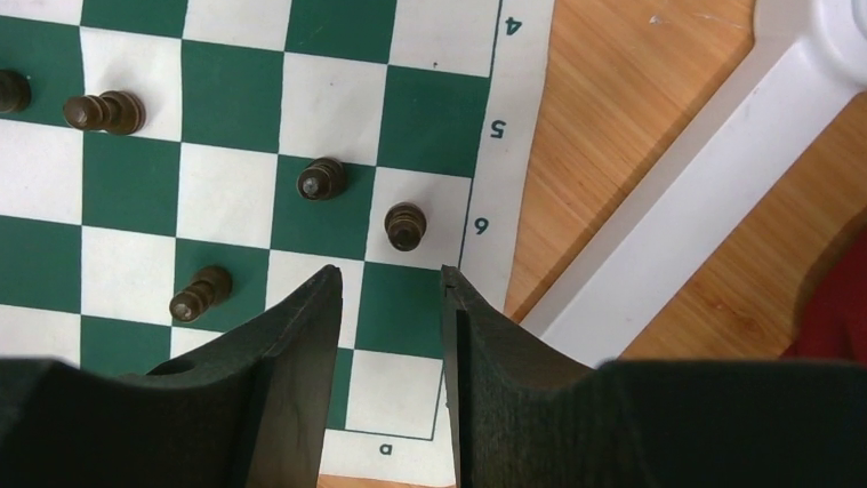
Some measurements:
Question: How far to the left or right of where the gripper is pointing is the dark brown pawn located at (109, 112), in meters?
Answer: left by 0.095 meters

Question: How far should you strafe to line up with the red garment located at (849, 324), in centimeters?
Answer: right by 15.5 centimeters

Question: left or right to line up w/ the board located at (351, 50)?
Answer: left

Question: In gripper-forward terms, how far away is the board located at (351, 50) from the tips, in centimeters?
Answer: 7.7 centimeters

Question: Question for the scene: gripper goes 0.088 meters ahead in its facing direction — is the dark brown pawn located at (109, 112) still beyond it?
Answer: no

